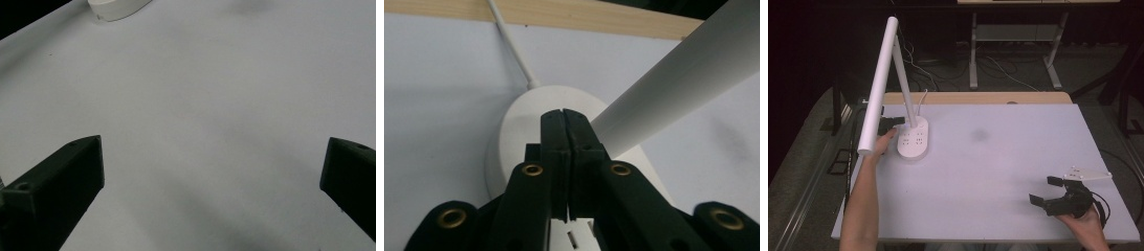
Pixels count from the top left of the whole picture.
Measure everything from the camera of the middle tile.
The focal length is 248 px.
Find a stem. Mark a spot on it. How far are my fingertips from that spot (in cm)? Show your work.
Where the fingertips would meet: pixel (559, 130), depth ≈ 11.4 cm
Stem: pixel (689, 73), depth ≈ 7.9 cm
Ahead = object depth - fingertip depth = 7.9 - 11.4 = -3.5 cm
Right of the fingertips ≈ 3.9 cm
Down from the fingertips ≈ -2.1 cm
Total distance = sqrt(ahead^2 + right^2 + down^2) = sqrt((-3.5)^2 + 3.9^2 + (-2.1)^2) = 5.6 cm
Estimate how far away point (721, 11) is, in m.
0.071
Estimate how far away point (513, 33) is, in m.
0.222
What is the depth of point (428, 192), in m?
0.130
